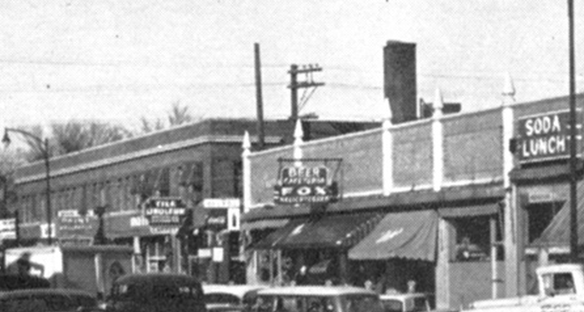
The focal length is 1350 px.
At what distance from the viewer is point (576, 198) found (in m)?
30.4

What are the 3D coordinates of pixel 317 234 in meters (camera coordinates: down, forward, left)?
(2.54, 44.04, -0.83)

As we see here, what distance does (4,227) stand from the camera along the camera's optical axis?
78.5 m

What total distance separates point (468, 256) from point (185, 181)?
25175 millimetres

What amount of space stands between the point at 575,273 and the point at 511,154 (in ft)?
40.3

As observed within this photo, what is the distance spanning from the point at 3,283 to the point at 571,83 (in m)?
15.9

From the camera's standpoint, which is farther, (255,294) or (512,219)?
(512,219)

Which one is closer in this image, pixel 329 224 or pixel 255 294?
pixel 255 294

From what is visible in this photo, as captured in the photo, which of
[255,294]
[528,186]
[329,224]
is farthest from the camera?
[329,224]

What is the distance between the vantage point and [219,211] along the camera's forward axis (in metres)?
52.5

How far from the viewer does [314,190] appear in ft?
144

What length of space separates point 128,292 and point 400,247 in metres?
11.8

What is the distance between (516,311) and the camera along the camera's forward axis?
23.4 m

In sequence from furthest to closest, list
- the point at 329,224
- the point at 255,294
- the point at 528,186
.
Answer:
the point at 329,224, the point at 528,186, the point at 255,294

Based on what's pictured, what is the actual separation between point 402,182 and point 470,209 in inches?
160

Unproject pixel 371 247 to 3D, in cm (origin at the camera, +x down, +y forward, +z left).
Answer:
(273, 4047, -237)

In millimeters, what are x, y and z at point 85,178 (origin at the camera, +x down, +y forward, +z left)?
(1249, 74076, 11192)

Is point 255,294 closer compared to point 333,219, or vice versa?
point 255,294

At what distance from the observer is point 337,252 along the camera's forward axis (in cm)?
4470

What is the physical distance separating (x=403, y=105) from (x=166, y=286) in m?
20.7

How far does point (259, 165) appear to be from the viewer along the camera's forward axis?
51.1 meters

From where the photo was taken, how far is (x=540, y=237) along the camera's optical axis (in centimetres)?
3230

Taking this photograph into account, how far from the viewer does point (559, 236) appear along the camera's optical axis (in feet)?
103
